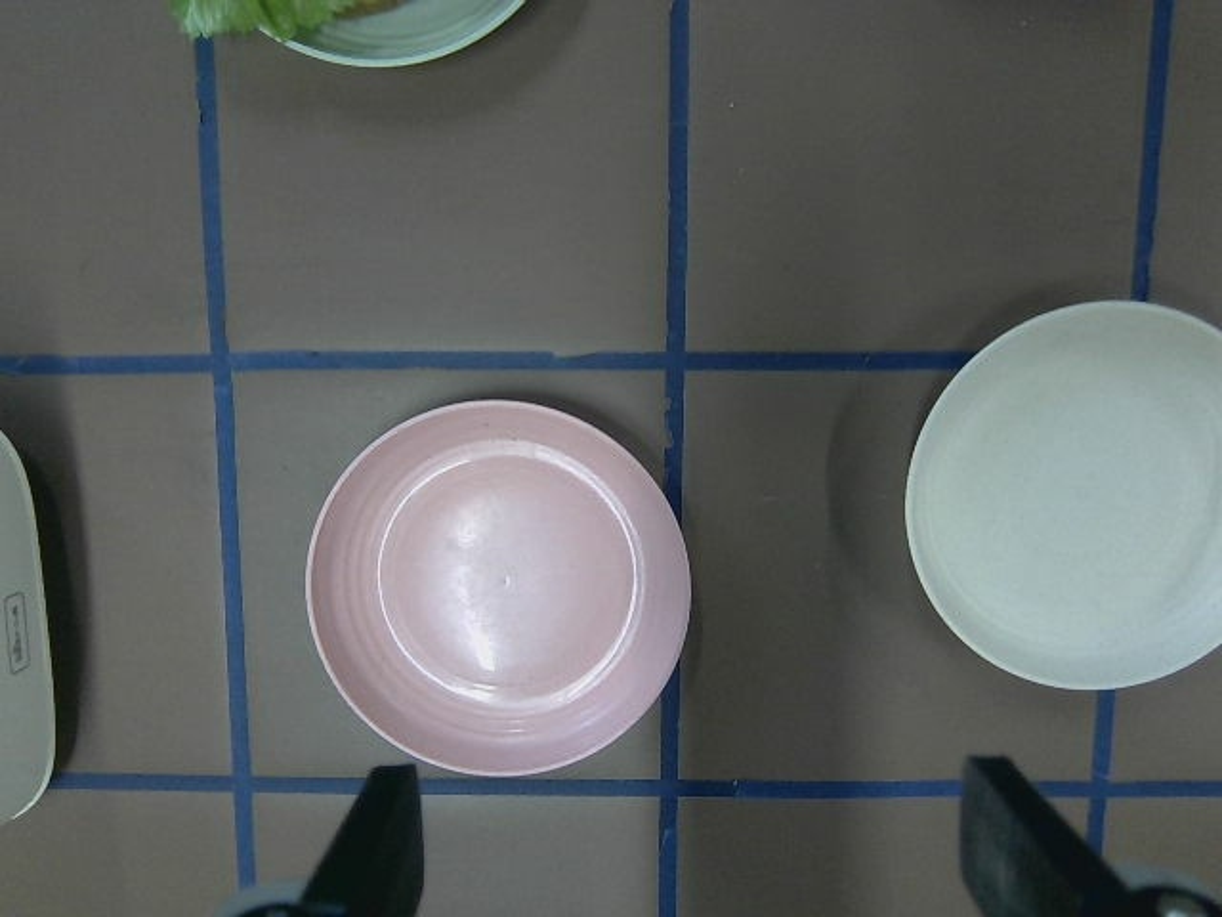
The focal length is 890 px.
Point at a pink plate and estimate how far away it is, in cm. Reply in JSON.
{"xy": [499, 583], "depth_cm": 49.2}
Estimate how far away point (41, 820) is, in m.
0.515
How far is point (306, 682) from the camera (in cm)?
50.3
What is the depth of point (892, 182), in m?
0.460
